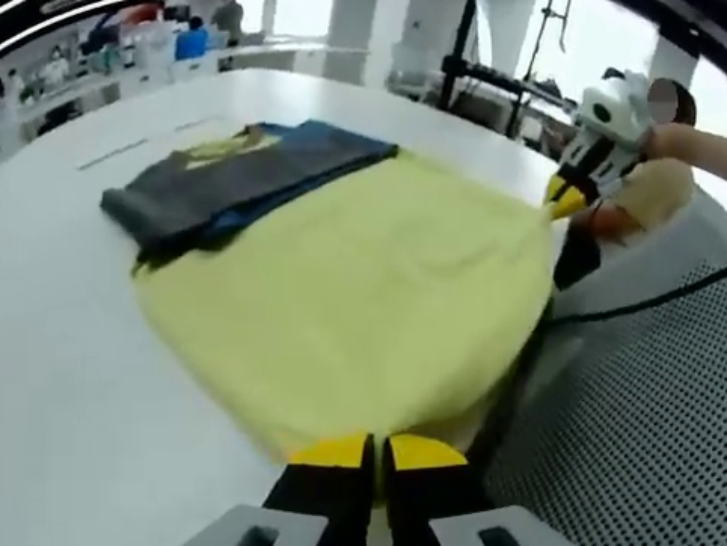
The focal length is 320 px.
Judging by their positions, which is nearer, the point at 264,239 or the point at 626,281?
the point at 626,281

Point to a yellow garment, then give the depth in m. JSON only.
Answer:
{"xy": [362, 297], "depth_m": 0.199}

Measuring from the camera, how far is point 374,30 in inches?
129.96

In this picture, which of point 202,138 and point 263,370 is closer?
point 263,370

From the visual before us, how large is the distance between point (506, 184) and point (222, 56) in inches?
102.26

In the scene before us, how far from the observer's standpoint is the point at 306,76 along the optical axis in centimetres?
86.6

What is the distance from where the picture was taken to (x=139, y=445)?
0.368 ft

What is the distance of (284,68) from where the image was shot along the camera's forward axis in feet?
8.536

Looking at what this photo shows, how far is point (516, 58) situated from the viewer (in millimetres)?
3316

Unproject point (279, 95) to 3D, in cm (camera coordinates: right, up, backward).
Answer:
(-18.8, 39.8, -62.2)

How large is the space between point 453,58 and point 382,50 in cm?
367.2

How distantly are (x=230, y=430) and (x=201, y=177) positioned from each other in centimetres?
25.5

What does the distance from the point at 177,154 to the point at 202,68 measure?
2.295 meters

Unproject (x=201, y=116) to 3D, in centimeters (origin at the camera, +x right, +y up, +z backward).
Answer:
(-29.7, 29.0, -48.4)

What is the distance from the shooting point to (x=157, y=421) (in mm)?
124

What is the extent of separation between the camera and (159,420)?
4.91 inches

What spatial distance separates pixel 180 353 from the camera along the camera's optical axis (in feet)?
0.501

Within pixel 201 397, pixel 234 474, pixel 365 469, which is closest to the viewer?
pixel 365 469
